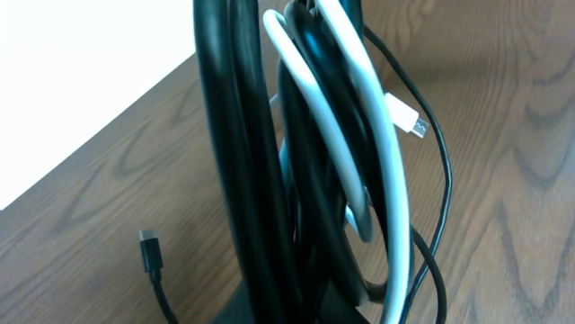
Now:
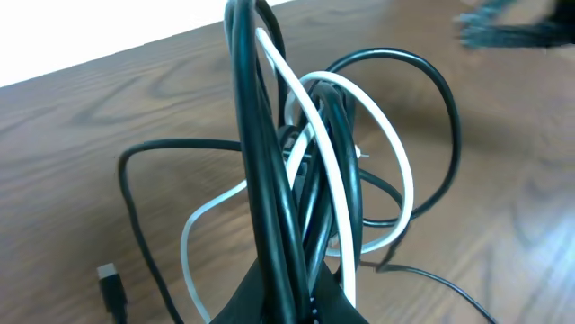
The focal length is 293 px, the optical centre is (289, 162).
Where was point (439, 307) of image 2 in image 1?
[459, 290]
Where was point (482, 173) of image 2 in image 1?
[470, 122]
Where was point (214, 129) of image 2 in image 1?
[182, 183]
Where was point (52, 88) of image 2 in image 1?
[28, 201]
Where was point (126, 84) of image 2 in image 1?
[92, 171]
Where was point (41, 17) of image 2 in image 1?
out of view
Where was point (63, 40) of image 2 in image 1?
[21, 154]
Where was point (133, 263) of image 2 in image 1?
out of view
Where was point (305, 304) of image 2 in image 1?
on the gripper
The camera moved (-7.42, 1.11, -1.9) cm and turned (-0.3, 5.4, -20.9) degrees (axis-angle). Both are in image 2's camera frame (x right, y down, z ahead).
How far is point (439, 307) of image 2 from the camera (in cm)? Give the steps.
In image 1: (459, 290)
Lens distortion: small
With the camera's turn undone = (459, 290) rotated by (0.3, -5.4, 20.9) degrees = (371, 328)
Disparity in x = 371 - 439 = -68 px
Pixels from centre = 371 - 289 = 82 px
Depth = (focal length × move right - pixels from centre × move ahead) / disparity = (293 × (-7.42) - 82 × (-1.9)) / (-68) = (-2174.06 - (-155.8)) / (-68) = -2018.26 / (-68) = 29.7 cm
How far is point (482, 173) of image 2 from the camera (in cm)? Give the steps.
In image 1: (470, 122)
Lens distortion: small
With the camera's turn undone = (470, 122) rotated by (0.3, -5.4, 20.9) degrees = (437, 182)
Disparity in x = 437 - 482 = -45 px
Pixels from centre = 437 - 289 = 148 px
Depth = (focal length × move right - pixels from centre × move ahead) / disparity = (293 × (-7.42) - 148 × (-1.9)) / (-45) = (-2174.06 - (-281.2)) / (-45) = -1892.86 / (-45) = 42.1 cm
